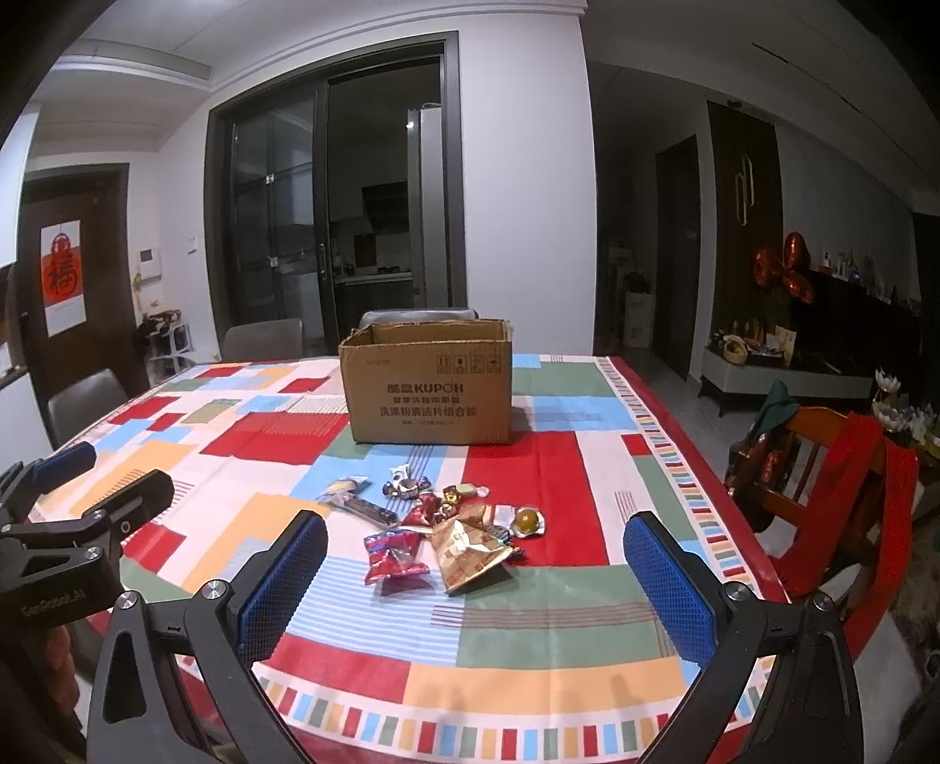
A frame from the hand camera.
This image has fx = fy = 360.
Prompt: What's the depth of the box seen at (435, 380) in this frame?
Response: 46.5 cm

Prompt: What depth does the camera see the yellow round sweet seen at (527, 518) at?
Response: 34.9 cm

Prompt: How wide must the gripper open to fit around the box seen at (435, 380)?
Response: 22.6 cm

